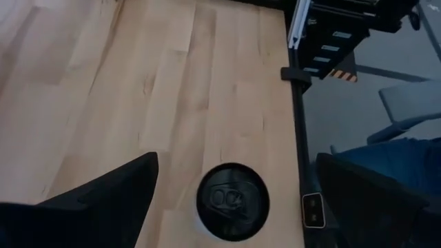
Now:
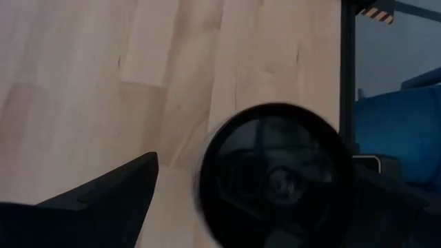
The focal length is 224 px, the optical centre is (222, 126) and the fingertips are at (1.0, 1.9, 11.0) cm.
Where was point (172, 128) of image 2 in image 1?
[176, 180]
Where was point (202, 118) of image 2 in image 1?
[197, 173]
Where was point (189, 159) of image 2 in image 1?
[189, 203]
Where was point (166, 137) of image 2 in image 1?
[172, 187]
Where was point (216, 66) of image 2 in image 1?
[206, 134]
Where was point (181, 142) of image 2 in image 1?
[183, 190]
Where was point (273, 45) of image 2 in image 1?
[245, 117]
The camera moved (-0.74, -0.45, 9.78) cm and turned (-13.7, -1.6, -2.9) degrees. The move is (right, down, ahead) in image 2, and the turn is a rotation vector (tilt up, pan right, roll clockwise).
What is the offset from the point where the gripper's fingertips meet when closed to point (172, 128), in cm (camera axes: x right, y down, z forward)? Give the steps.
In image 1: (176, 180)
Lens distortion: small
With the camera's turn undone = (176, 180) rotated by (13.7, 1.6, 2.9) degrees = (182, 123)
Disparity in x = 182 − 172 = 10 px
Pixels from centre = 182 − 222 = -40 px
Depth = (focal length × move right − pixels from centre × move ahead) / disparity = (224 × (-0.74) − (-40) × 9.78) / 10 = (-165.76 − (-391.2)) / 10 = 225.44 / 10 = 22.5 cm
Right of the camera = (x − centre x) × depth / focal length = (172 − 222) × 22.5 / 224 = -5.0 cm
Down from the camera = (y − centre y) × depth / focal length = (128 − 126) × 22.5 / 224 = 0.2 cm
From the fingertips = (right, down, depth) − fingertips = (-5.0, 0.2, 22.5) − (1.0, 1.9, 11.0) = (-6.0, -1.7, 11.5) cm
Would the fingertips close on that exact spot? no
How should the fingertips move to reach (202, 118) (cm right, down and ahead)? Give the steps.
In image 1: (197, 173)
Lens distortion: small
With the camera's turn undone = (197, 173) rotated by (13.7, 1.6, 2.9) degrees = (203, 118)
Disparity in x = 203 − 202 = 1 px, too small to triangulate
Estimated depth ≈ 23.0 cm
Right of the camera = (x − centre x) × depth / focal length = (202 − 222) × 23.0 / 224 = -2.1 cm
Down from the camera = (y − centre y) × depth / focal length = (118 − 126) × 23.0 / 224 = -0.8 cm
From the fingertips = (right, down, depth) − fingertips = (-2.1, -0.8, 23.0) − (1.0, 1.9, 11.0) = (-3.1, -2.7, 12.0) cm
Would the fingertips close on that exact spot? no
